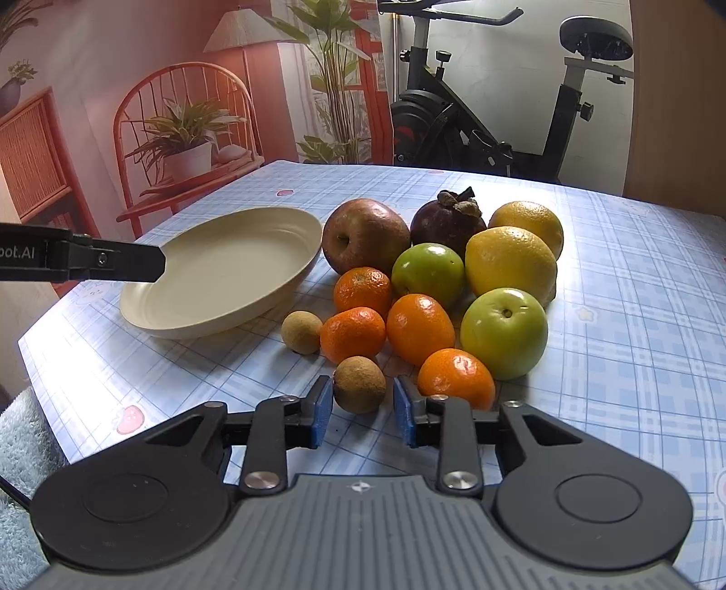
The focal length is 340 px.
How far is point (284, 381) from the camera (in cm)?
19.4
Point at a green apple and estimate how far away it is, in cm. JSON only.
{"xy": [505, 324], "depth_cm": 15.3}
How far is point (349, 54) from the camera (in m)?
0.902
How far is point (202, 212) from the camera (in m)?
0.465
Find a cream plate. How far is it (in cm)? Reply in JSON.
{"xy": [235, 265], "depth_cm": 30.6}
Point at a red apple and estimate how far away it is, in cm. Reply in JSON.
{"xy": [364, 232], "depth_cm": 22.5}
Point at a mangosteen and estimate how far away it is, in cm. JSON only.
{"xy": [449, 220], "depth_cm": 22.7}
